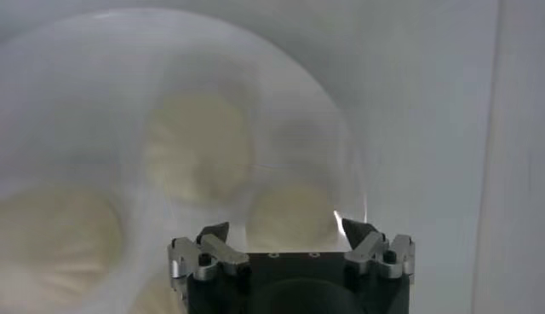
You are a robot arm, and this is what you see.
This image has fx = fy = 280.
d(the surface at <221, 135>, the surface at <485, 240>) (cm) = 33
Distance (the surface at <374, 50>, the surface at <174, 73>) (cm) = 19
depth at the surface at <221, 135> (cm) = 22
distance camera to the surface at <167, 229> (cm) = 22
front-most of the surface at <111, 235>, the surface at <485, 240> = surface at <111, 235>
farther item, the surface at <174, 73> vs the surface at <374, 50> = surface at <374, 50>
